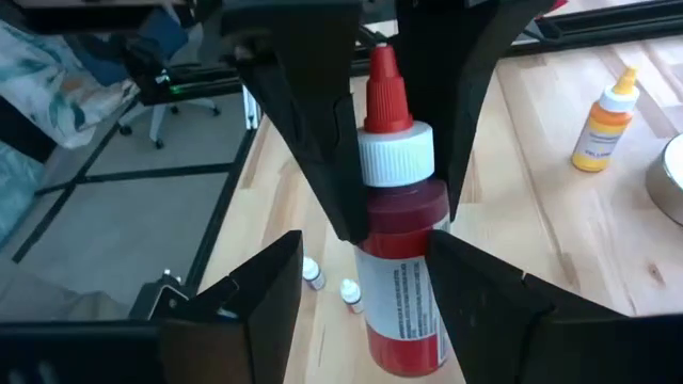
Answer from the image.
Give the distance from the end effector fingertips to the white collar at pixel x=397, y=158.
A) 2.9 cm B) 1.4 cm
A
